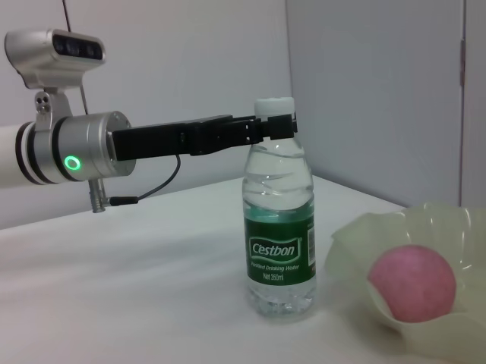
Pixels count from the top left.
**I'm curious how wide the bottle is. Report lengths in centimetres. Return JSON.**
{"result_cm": 5.5}

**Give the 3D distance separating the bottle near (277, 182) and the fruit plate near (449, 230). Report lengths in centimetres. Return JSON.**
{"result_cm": 19.7}

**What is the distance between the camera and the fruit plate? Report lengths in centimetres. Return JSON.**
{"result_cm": 43.9}

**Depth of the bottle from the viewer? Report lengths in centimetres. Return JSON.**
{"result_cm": 34.9}

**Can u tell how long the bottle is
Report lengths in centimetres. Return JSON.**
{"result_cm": 14.4}

